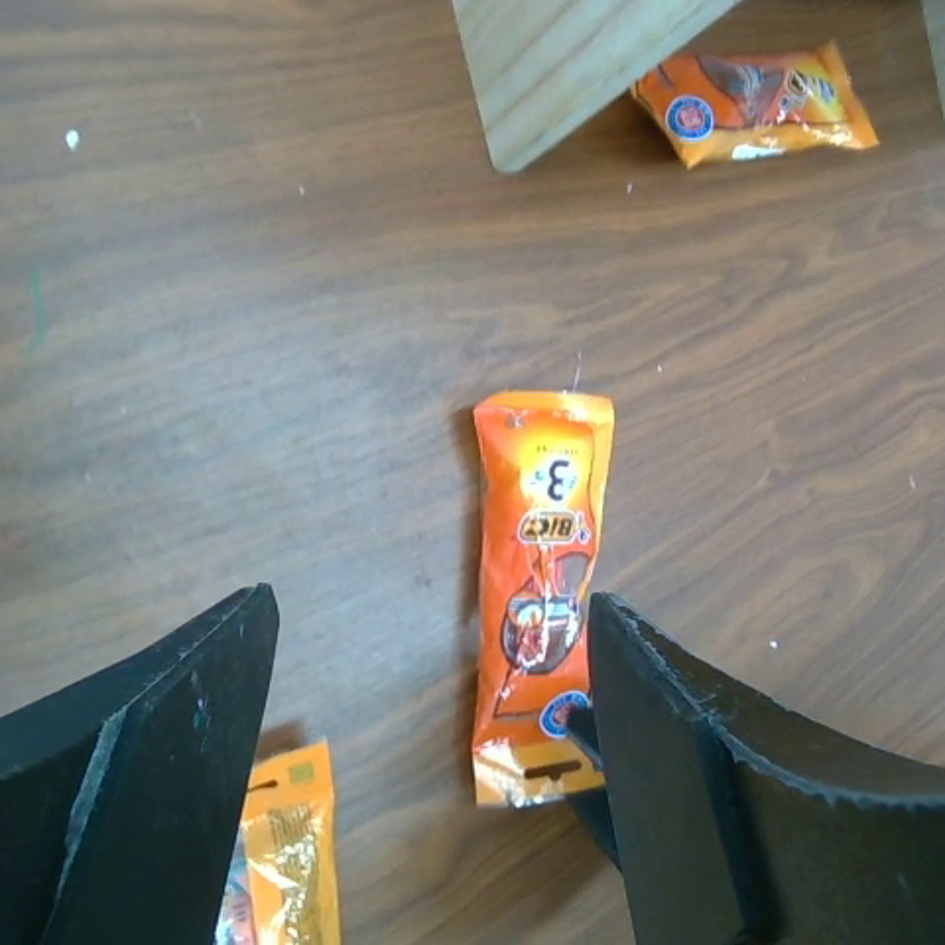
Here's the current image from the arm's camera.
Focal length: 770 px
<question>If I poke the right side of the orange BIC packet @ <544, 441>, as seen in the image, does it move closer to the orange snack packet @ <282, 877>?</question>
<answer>yes</answer>
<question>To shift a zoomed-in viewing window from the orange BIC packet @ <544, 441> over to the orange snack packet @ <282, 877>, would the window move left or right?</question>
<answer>left</answer>
